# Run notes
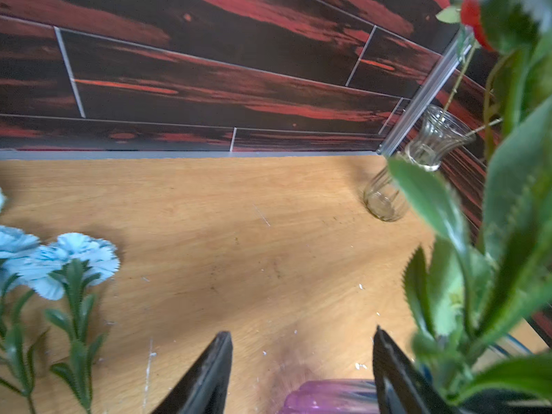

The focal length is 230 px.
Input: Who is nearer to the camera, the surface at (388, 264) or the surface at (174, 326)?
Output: surface at (174, 326)
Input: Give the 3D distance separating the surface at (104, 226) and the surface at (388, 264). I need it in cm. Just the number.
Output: 45.0
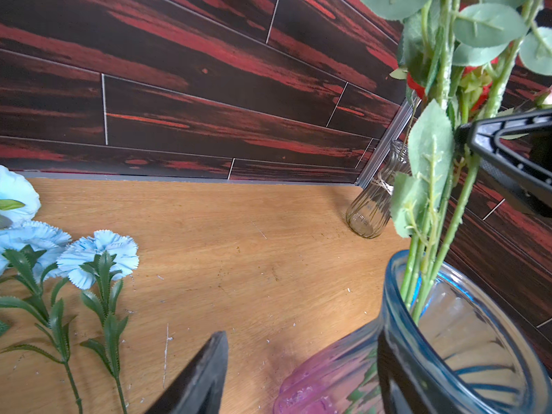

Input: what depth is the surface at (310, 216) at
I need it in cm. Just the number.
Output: 54.7
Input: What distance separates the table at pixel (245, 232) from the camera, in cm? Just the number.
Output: 43.4
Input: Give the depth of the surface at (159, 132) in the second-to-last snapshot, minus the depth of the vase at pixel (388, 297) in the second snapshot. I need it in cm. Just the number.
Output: 28.1
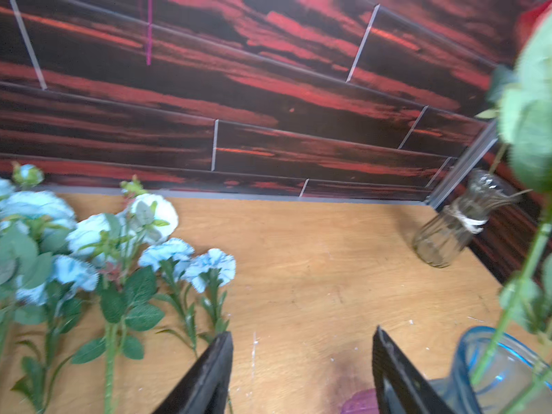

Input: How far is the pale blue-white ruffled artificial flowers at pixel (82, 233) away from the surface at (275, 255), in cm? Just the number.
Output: 28.0
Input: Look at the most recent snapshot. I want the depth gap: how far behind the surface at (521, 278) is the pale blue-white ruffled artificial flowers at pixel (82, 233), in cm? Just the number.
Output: 16.2
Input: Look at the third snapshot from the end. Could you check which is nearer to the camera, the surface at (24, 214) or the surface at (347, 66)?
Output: surface at (24, 214)
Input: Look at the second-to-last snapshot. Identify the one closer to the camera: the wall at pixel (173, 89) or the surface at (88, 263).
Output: surface at (88, 263)
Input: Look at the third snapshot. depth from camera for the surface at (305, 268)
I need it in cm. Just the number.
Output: 43.5
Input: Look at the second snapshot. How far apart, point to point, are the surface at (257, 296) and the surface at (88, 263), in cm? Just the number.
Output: 20.3
